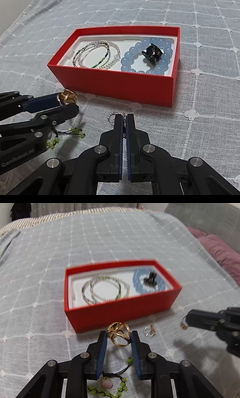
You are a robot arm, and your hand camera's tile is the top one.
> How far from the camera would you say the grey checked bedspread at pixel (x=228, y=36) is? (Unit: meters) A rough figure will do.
~0.24m
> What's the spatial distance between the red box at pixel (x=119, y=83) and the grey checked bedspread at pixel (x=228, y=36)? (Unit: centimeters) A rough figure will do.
~26cm
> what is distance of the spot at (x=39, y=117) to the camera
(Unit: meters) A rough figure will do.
~0.13m
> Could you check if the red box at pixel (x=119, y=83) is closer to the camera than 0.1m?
No
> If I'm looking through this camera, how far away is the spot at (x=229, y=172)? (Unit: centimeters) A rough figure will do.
~12cm
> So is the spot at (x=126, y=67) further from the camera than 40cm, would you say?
No
